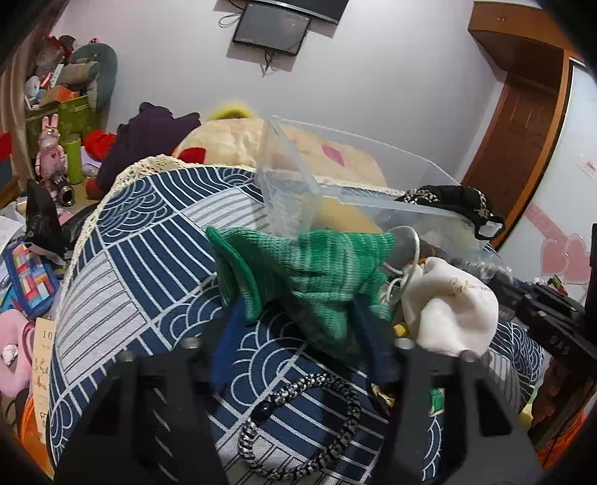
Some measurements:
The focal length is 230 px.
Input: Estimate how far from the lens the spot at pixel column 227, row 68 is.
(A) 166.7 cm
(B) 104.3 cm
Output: B
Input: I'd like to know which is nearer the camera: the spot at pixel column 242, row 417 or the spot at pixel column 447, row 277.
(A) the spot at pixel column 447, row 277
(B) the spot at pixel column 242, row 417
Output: B
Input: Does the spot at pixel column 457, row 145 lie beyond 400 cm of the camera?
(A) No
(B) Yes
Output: A
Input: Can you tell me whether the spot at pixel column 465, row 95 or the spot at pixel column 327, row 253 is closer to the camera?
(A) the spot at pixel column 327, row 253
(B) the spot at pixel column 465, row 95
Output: A
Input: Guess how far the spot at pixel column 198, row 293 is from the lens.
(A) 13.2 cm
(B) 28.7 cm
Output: A
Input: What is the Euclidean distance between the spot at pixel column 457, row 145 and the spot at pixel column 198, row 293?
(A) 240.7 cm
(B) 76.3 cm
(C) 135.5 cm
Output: A
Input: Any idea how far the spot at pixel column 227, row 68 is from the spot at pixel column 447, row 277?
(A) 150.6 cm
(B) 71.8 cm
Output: A
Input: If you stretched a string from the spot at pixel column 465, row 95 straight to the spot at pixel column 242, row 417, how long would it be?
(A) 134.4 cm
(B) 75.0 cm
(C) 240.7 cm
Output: C
